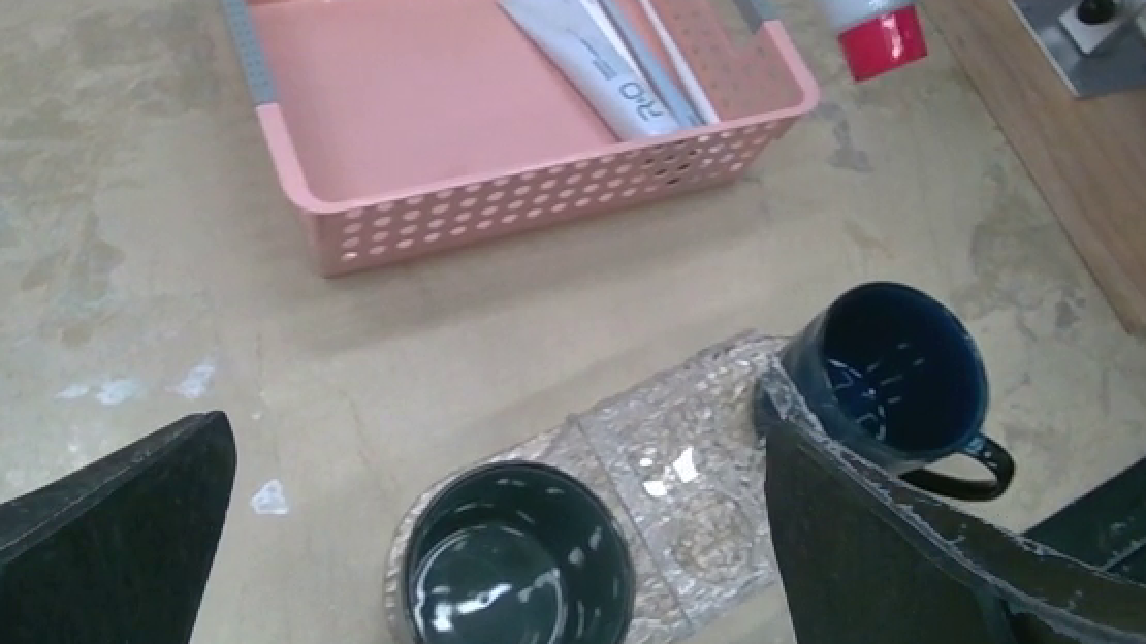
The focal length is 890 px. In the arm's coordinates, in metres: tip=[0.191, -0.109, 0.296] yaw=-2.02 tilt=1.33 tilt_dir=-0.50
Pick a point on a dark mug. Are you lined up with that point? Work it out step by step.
Dark mug: pixel (884, 364)
Going straight down, the gripper lands at: (406, 609)
Error right in the image: about 0.248 m
Error up in the image: about 0.141 m
Image right, in the arm's axes = (cos(yaw), sin(yaw)) = (cos(-2.02), sin(-2.02)) = (-0.434, -0.901)
Image up, in the arm's axes = (-sin(yaw), cos(yaw)) = (0.901, -0.434)
Move = error right * image right + error up * image up = 0.248 * (-0.434, -0.901) + 0.141 * (0.901, -0.434) = (0.019, -0.285) m
Goal = tip + move = (0.191, -0.109) + (0.019, -0.285) = (0.210, -0.394) m
Distance to move = sqrt(0.019^2 + (-0.285)^2) = 0.286 m
Lined up (within 0.02 m)? 0.286 >= 0.02, so no
